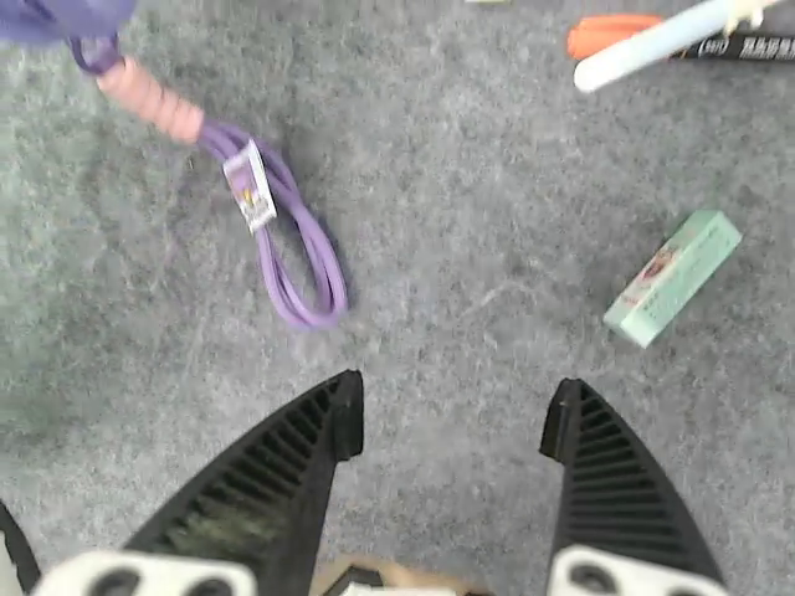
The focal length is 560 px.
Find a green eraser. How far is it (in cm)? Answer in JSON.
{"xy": [673, 276], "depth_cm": 22.5}
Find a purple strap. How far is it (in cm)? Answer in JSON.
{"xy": [291, 256], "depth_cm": 24.4}
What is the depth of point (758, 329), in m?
0.24
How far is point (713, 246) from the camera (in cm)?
22.5
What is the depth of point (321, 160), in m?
0.24
